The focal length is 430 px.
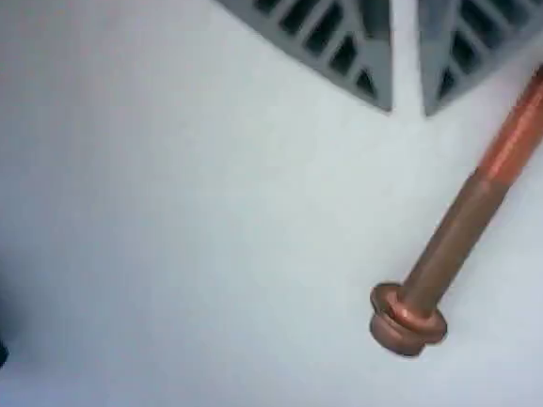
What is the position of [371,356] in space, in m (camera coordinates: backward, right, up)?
(-0.189, 0.043, -0.066)

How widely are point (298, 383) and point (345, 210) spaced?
0.082 meters

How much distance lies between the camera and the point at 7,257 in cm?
18.2

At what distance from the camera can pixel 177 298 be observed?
18.5cm

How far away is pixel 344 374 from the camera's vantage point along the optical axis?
7.26 inches

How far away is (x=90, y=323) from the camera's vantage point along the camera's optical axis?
0.176m

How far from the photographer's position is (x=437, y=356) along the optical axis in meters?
0.194

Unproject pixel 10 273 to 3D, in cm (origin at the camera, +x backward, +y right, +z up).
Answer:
(-17.9, -10.9, -2.9)

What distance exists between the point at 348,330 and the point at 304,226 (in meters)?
0.051

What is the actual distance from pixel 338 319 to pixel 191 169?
98 millimetres

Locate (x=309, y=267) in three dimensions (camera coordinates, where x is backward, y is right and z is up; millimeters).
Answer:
(-199, 17, -30)

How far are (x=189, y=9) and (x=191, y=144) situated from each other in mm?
85

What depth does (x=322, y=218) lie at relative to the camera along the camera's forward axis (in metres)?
0.209

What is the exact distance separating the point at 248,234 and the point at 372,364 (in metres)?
0.078

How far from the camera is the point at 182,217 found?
19.8 centimetres

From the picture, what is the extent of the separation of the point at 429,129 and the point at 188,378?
0.174 meters

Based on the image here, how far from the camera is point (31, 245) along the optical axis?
18.4 cm

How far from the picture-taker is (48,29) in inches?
8.78
